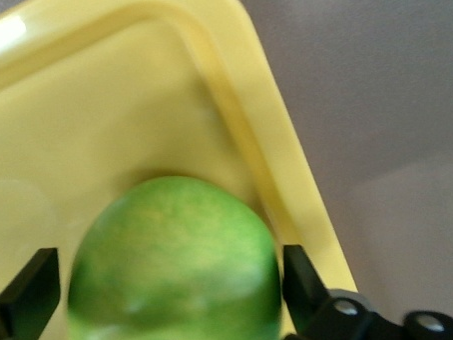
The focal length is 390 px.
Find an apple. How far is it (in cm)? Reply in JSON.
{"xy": [176, 263], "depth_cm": 12.2}
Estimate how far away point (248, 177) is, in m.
0.17
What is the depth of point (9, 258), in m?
0.20
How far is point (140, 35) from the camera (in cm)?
14.9
